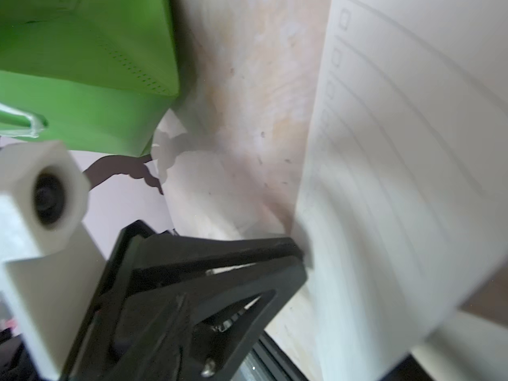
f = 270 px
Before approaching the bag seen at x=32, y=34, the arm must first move 13.8cm to the left and 7.5cm up.
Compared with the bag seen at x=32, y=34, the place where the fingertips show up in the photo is lower.
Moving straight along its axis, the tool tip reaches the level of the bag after 10.6cm.
